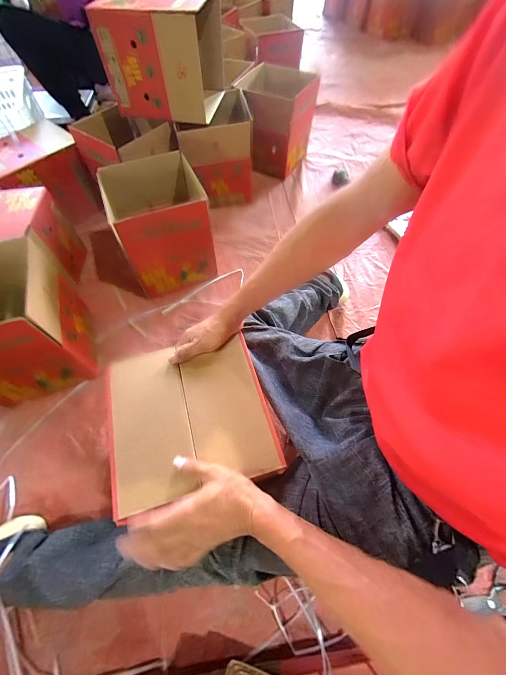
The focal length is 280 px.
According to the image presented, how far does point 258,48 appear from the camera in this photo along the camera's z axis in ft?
5.404

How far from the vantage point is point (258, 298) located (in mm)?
475

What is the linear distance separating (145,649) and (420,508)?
0.534 meters

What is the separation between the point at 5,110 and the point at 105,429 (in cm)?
156.3

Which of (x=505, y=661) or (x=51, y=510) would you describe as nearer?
(x=505, y=661)

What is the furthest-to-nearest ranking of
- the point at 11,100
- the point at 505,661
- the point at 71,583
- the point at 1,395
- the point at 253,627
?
the point at 11,100 → the point at 1,395 → the point at 253,627 → the point at 71,583 → the point at 505,661

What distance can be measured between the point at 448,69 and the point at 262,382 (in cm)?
43.9

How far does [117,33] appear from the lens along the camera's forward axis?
78.8 cm

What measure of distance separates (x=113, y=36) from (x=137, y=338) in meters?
0.878

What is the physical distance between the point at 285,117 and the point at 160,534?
57.59 inches

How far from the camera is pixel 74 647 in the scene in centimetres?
51.4

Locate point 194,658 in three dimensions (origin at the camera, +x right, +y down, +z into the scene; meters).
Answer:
(-0.101, 0.537, 0.475)

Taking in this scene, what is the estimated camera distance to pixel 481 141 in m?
0.193

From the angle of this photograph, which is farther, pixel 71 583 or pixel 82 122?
pixel 82 122

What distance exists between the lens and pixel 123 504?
395 millimetres

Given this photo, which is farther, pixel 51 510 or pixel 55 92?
pixel 55 92

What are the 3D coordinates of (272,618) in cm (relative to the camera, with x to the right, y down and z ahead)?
(3.3, 51.6, 52.5)

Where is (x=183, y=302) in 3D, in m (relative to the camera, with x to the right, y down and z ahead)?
(-0.246, -0.118, 0.966)

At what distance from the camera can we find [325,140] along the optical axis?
154.6 cm

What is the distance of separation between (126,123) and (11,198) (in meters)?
0.599

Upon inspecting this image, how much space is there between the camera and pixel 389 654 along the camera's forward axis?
24.0 cm

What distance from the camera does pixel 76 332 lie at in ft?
2.307

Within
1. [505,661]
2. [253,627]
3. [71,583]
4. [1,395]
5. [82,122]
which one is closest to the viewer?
[505,661]
